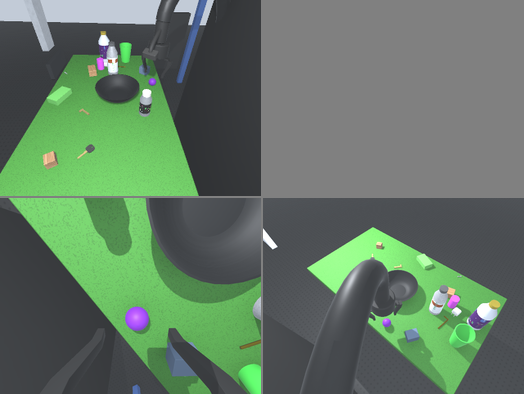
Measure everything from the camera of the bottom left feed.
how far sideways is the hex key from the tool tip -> 21.7 cm right
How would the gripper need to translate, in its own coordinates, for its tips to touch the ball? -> 0.2 cm right, 0.0 cm up, 2.8 cm forward
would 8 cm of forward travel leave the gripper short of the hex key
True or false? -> false
